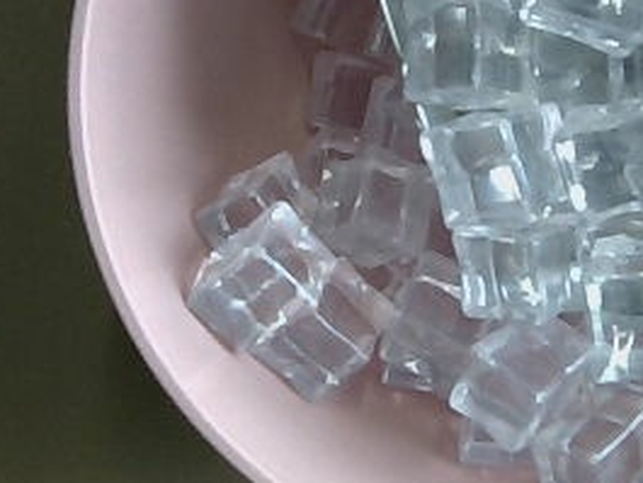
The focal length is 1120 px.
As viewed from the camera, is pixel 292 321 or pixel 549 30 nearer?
pixel 549 30

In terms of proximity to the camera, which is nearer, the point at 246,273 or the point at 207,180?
the point at 246,273

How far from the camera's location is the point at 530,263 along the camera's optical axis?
9.17 inches

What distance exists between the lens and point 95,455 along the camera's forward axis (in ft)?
1.081

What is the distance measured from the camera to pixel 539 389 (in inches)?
9.42

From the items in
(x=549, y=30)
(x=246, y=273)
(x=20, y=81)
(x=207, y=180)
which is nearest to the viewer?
(x=549, y=30)

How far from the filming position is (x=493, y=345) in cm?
24.1

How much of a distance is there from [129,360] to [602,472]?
5.76 inches

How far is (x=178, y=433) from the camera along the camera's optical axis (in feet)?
1.075

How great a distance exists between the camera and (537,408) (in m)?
0.240

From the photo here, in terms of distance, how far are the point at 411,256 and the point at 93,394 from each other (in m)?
0.115

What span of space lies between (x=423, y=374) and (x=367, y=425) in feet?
0.060

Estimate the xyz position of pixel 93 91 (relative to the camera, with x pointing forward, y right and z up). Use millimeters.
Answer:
(226, -45, 30)

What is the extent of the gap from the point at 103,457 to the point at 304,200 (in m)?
0.107

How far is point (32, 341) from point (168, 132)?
0.098 meters

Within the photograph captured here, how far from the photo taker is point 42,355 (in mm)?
329

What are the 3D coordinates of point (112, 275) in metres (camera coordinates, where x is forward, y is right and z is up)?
(0.225, -0.040, -0.006)

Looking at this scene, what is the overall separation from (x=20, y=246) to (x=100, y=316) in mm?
30

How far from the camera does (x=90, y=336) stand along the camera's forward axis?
32.8 centimetres

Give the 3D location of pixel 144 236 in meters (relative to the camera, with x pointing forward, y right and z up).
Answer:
(0.243, -0.037, 0.001)

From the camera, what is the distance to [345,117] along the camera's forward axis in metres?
0.290

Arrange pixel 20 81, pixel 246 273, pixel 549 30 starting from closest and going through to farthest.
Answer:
1. pixel 549 30
2. pixel 246 273
3. pixel 20 81

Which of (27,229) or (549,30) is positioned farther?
(27,229)
